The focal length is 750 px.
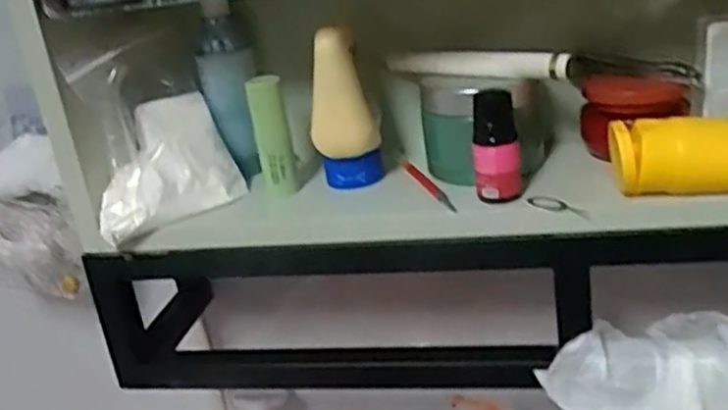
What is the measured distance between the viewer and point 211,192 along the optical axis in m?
0.460

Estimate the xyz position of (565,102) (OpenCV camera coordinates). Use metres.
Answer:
(0.131, -0.066, 0.483)

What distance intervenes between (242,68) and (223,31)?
26mm

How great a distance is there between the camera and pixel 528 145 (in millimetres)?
442

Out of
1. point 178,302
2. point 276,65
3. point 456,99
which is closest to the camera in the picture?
point 456,99

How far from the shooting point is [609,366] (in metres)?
0.416

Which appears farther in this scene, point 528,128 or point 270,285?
point 270,285

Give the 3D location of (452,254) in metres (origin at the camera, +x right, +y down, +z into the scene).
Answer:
(0.048, 0.027, 0.405)

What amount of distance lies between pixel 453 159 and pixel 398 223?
2.18 inches

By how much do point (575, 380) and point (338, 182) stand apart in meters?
0.179

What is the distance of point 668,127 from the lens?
1.209 feet

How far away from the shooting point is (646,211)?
38.3 centimetres

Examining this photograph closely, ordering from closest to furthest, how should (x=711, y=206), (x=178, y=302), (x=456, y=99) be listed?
(x=711, y=206), (x=456, y=99), (x=178, y=302)

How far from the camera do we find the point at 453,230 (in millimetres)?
400

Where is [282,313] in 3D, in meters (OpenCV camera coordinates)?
(-0.069, 0.092, 0.631)

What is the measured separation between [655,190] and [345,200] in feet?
0.576

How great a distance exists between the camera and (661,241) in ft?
1.285

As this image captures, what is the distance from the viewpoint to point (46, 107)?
42.2cm

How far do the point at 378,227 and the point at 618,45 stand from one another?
0.190m

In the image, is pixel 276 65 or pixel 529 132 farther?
pixel 276 65

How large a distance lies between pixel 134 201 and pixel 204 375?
0.413 feet

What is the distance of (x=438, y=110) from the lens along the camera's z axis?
0.435 meters

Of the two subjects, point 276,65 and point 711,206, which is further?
point 276,65
